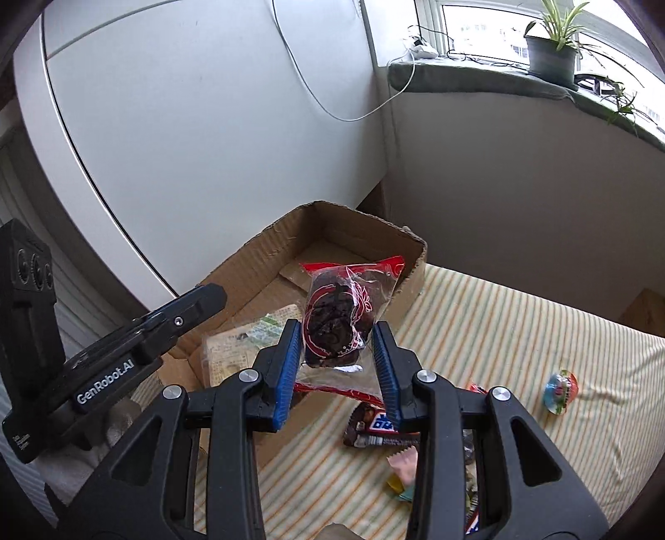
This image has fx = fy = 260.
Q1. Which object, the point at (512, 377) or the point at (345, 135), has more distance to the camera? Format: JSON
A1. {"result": "point at (345, 135)"}

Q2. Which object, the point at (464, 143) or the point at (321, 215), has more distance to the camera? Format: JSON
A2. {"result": "point at (464, 143)"}

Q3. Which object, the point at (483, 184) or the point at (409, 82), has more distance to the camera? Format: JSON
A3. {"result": "point at (483, 184)"}

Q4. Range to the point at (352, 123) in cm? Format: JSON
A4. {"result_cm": 49.9}

